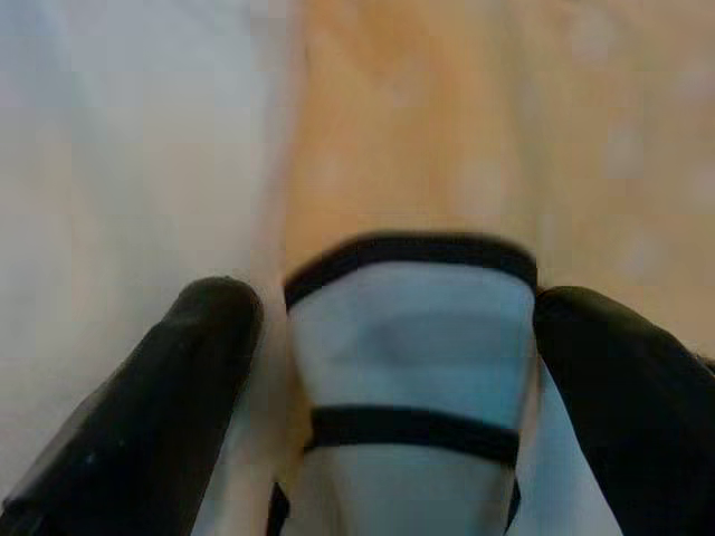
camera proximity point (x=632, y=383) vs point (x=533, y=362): point (x=632, y=383)
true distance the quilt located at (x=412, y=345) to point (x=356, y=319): 0.010 meters
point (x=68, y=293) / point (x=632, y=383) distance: 0.101 meters
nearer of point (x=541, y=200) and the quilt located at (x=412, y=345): the quilt located at (x=412, y=345)
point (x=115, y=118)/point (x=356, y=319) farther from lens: point (x=115, y=118)
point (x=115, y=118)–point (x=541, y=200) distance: 0.099 meters
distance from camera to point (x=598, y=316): 0.079 meters
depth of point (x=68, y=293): 0.089 meters
